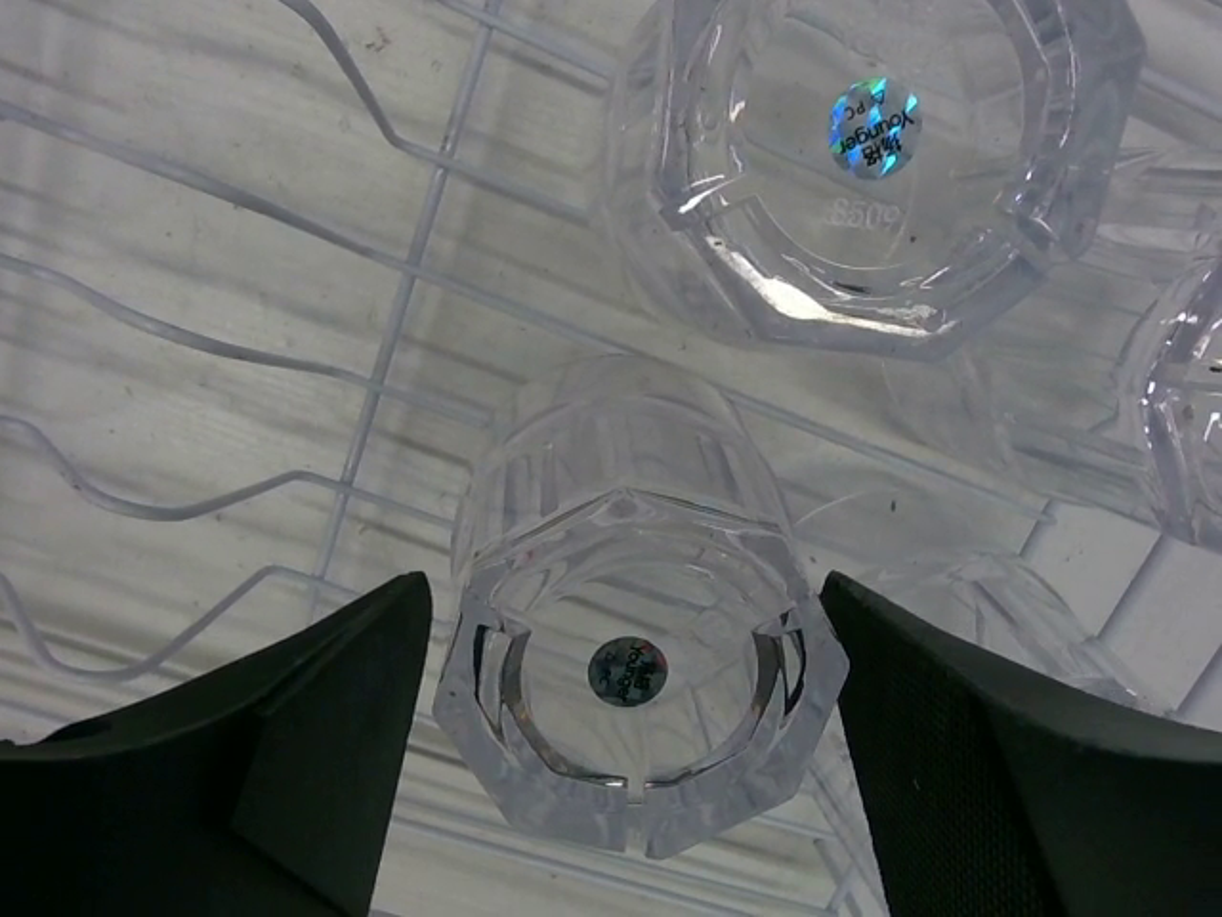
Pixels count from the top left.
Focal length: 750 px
- The small dark round sticker seen at (629, 669): how wide? (in inches) Digits only.
= 0.5
- Which is farther away in this picture, the small dark round sticker seen at (629, 669) or the holographic sticker seen at (869, 119)?
= small dark round sticker
- Give the 3D distance separating the holographic sticker seen at (869, 119) and the small dark round sticker seen at (629, 669). (in inches) Digits only.
= 3.5
